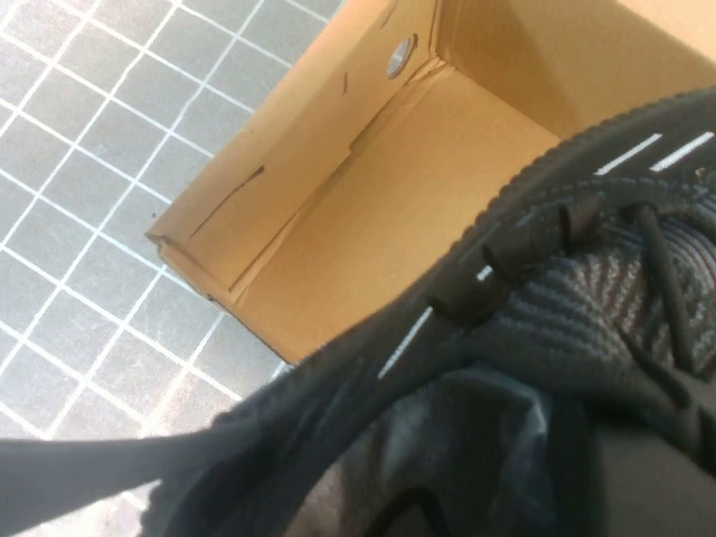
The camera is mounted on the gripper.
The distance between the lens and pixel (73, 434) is 39.5 centimetres.
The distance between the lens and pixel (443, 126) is 42.3 centimetres.
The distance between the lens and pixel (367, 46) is 33.4 centimetres.
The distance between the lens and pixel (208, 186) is 29.5 centimetres.
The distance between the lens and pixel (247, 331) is 40.2 centimetres.
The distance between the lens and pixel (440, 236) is 40.8 centimetres.
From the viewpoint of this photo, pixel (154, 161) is 43.1 centimetres away.
